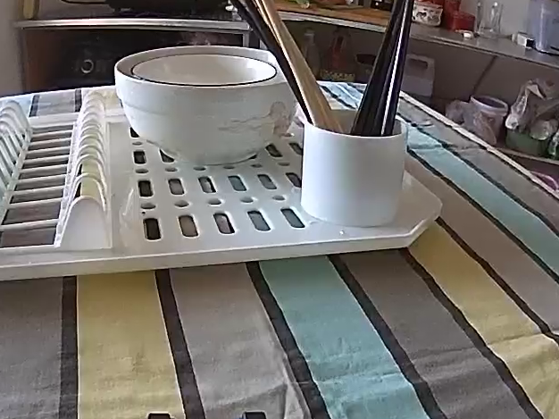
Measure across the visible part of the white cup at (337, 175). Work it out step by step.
Real span: about 6.5 cm
Endpoints: (302, 172), (402, 181)
Span in the image = sqrt((402 - 302)^2 + (181 - 172)^2) = 100 px
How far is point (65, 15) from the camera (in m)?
1.47
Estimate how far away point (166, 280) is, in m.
0.31
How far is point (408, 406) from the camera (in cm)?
23.1
